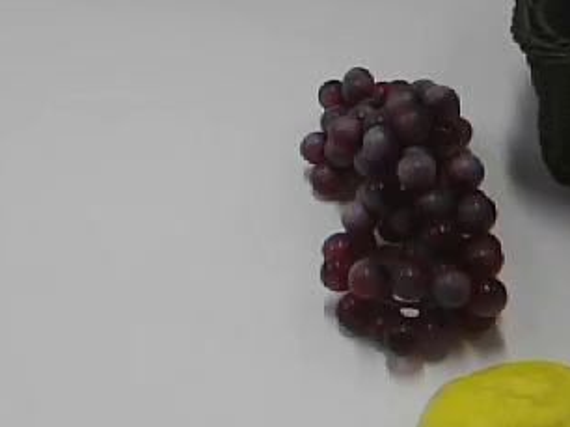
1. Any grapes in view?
yes
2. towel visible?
no
